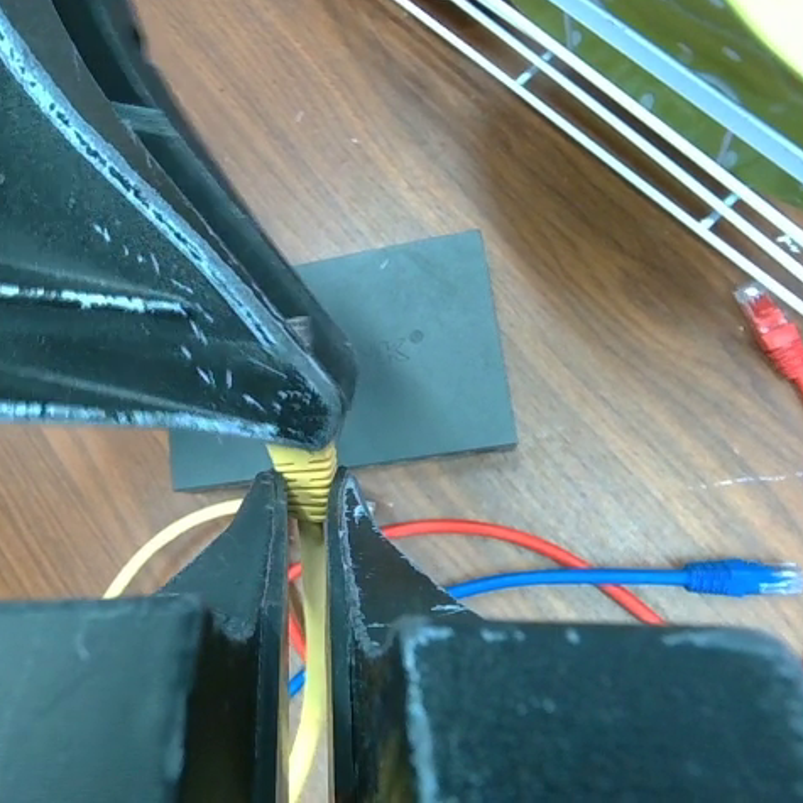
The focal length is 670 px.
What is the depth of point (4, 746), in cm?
3.0
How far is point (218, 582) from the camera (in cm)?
8.6
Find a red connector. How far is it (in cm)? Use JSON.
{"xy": [780, 338], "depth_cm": 27.6}
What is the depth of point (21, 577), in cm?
35.2
